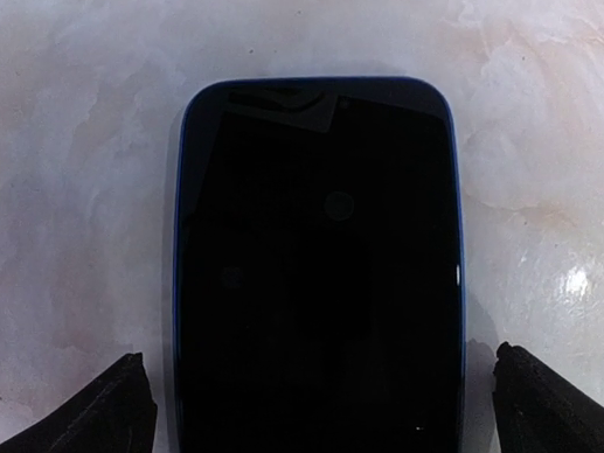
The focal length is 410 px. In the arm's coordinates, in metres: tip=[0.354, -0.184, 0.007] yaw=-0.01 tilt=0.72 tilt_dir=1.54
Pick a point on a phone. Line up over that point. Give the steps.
Phone: at (320, 293)
Spot straight below the gripper: (322, 378)
Gap right in the picture ≈ 0.000 m
Gap up in the picture ≈ 0.022 m
Picture right, in the arm's axes = (cos(yaw), sin(yaw)) = (cos(-0.01), sin(-0.01)) = (1.000, -0.010)
Picture up, in the arm's axes = (-sin(yaw), cos(yaw)) = (0.010, 1.000)
Move = gap right · picture right + gap up · picture up = 0.000 · (1.000, -0.010) + 0.022 · (0.010, 1.000) = (0.000, 0.022) m
Goal = tip + move = (0.354, -0.184) + (0.000, 0.022) = (0.354, -0.162) m
Distance to move = √(0.000² + 0.022²) = 0.022 m
Already lined up (within 0.02 m)? 0.022 ≥ 0.02, so no
